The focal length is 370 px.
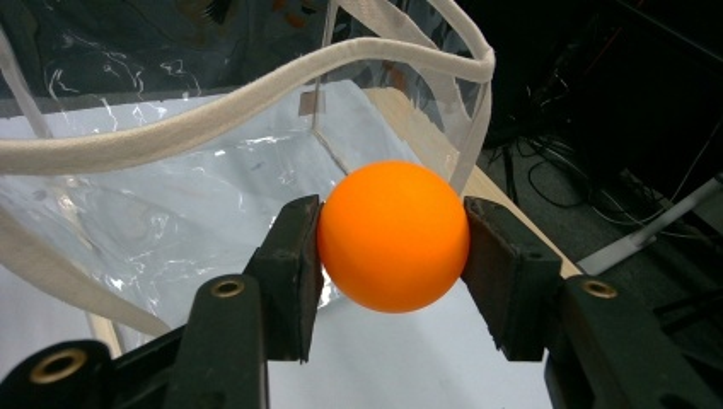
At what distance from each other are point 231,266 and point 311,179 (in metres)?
0.124

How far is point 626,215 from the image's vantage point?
4.901 feet

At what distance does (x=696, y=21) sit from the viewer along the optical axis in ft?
4.071

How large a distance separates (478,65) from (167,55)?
0.260 meters

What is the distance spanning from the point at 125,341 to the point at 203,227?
103 mm

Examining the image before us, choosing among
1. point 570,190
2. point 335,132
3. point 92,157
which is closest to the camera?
point 92,157

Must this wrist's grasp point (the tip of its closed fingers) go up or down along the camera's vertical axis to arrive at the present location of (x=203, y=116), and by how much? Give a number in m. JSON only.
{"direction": "up", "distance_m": 0.032}

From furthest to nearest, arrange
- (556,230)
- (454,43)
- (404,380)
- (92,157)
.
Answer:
(556,230), (404,380), (454,43), (92,157)

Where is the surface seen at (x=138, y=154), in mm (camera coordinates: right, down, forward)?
(-58, -13, 96)

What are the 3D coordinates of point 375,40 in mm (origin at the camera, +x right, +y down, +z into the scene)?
(7, -79, 179)

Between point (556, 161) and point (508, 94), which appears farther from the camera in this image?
point (556, 161)

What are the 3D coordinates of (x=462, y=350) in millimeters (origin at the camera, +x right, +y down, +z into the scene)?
(82, 118, 297)

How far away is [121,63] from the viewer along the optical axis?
29.1cm

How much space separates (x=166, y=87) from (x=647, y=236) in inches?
62.56

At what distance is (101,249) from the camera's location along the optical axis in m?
0.275

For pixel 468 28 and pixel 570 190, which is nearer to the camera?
pixel 468 28

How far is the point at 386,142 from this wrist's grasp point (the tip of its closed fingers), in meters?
0.346

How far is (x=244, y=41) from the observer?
1.066 feet

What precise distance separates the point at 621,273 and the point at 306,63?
150.1 cm

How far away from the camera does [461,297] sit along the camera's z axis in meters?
0.329

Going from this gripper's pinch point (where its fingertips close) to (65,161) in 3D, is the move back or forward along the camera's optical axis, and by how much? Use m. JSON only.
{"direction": "back", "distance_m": 0.025}

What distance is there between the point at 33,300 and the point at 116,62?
0.182 metres

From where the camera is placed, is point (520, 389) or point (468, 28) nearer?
point (468, 28)

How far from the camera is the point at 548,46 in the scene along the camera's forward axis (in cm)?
128.4

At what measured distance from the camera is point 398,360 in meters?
0.278

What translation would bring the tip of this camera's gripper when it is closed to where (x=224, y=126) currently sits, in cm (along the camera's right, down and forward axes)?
(-5.1, -3.1, 0.3)

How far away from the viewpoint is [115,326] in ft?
0.796
